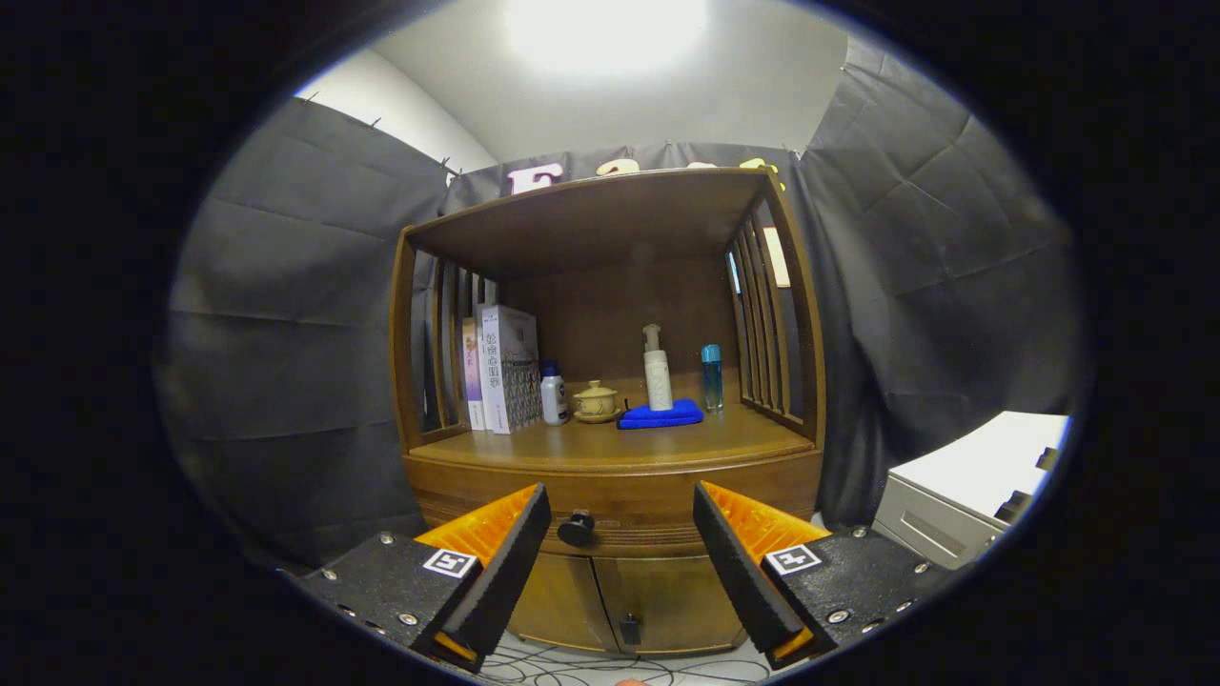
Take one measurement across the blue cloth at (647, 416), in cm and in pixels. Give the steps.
Real size ≈ 13.1 cm
Edge pixels: (619, 420), (698, 409)
Size in pixels = √((698 - 619)² + (420 - 409)²) = 80 px
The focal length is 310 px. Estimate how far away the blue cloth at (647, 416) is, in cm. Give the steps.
Depth = focal length × real size / size in pixels = 310 × 13.1 / 80 = 50.8 cm
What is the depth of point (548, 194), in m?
0.34
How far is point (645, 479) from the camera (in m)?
0.30
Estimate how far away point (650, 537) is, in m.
0.29
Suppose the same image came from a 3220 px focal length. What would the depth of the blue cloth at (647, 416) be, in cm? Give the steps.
Depth = focal length × real size / size in pixels = 3220 × 13.1 / 80 = 527.3 cm
